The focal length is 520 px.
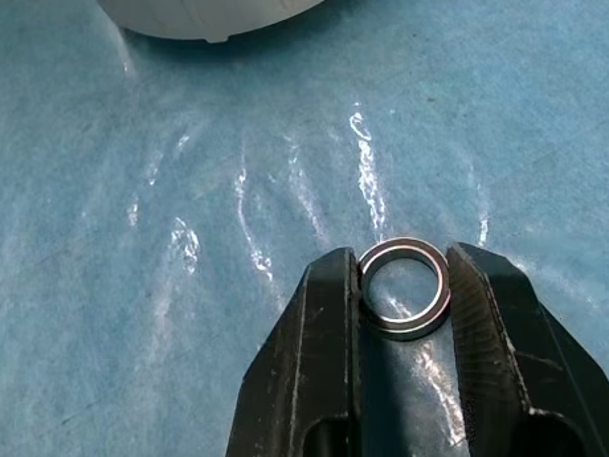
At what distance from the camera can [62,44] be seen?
0.17 metres

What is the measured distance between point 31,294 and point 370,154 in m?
0.09

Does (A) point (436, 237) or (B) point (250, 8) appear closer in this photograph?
(A) point (436, 237)

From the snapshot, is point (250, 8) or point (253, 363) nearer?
point (253, 363)

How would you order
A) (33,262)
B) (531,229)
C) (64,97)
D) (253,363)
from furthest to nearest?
(64,97) > (33,262) > (531,229) > (253,363)

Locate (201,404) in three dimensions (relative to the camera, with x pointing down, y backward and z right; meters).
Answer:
(0.034, -0.104, -0.020)

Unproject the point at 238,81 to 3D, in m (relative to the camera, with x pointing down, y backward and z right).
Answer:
(-0.041, -0.145, -0.018)

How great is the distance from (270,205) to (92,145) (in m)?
0.06

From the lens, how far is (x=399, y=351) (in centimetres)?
10.0

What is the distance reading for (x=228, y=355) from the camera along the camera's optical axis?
0.11m

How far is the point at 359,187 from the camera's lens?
120mm

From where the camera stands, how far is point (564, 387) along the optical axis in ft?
0.20

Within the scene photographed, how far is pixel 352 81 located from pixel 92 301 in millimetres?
83

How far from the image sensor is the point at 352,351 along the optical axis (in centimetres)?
6.9

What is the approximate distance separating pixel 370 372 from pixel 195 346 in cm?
3.7

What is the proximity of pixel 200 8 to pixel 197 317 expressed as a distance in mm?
76

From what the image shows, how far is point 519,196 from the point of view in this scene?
111mm

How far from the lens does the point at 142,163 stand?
0.14 m

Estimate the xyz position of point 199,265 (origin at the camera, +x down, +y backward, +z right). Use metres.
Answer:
(0.008, -0.120, -0.023)

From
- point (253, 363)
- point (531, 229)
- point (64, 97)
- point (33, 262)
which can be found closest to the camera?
point (253, 363)

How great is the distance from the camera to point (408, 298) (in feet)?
0.34
